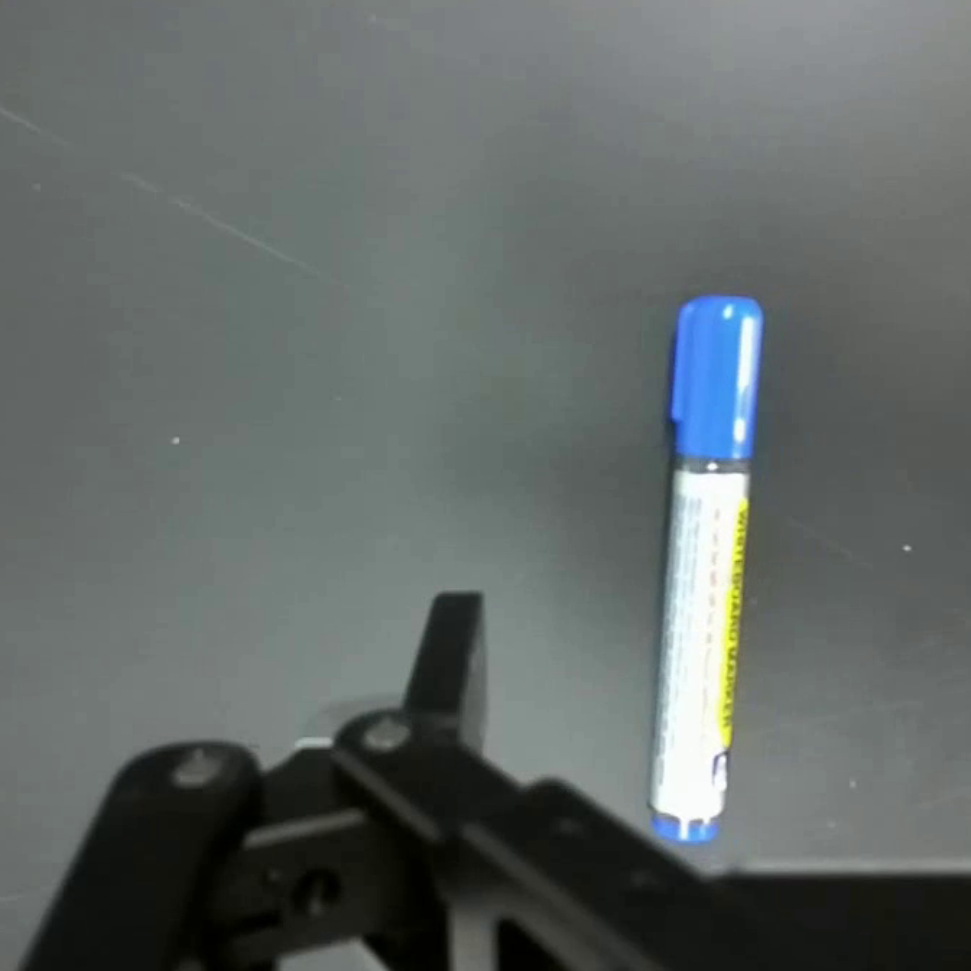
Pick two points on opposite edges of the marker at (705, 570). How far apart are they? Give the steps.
True size ≈ 1.8 cm
Opposite edges: (665, 567), (743, 573)
Size in the image = √((743 - 665)² + (573 - 567)²) = 78 px
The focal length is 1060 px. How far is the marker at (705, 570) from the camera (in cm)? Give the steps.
Depth = focal length × true size / size in the image = 1060 × 1.8 / 78 = 24.5 cm
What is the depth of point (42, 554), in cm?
27.6
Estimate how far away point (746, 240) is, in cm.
24.8
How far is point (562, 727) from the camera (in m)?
0.27
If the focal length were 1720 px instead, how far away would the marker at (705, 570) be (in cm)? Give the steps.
Depth = focal length × true size / size in the image = 1720 × 1.8 / 78 = 39.7 cm
